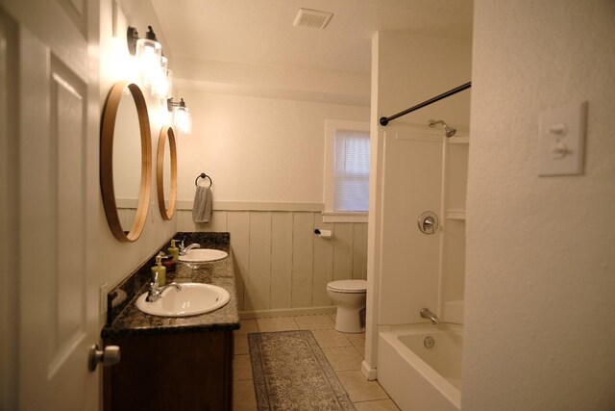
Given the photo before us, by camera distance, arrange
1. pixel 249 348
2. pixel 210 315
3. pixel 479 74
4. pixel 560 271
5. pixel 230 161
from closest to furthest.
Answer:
pixel 560 271, pixel 479 74, pixel 210 315, pixel 249 348, pixel 230 161

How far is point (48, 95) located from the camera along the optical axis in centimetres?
58

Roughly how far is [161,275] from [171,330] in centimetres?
61

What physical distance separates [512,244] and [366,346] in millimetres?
1888

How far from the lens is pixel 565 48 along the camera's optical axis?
1.96 feet

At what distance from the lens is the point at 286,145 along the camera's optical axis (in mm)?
3369

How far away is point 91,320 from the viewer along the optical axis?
84 cm

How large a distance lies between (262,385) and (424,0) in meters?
2.71

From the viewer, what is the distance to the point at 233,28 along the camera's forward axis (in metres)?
2.32

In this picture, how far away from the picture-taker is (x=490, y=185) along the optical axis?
30.4 inches

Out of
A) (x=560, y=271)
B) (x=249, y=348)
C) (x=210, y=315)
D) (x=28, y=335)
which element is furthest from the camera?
(x=249, y=348)

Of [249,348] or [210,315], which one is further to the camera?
[249,348]

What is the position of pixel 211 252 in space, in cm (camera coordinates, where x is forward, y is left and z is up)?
(275, 84, -42)

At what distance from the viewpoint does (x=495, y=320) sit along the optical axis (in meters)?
0.75

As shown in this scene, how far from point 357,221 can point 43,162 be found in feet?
10.5

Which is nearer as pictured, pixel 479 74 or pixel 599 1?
pixel 599 1

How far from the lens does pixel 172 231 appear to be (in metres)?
2.89

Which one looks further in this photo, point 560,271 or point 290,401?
point 290,401

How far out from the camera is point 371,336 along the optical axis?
7.43 feet

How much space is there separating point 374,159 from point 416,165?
0.31 m

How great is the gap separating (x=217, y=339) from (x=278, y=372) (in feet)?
4.03

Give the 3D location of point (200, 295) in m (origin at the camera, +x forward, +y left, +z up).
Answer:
(1.75, 0.60, -0.51)

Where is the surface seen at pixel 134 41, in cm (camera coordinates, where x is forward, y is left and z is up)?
(152, 85, 80)
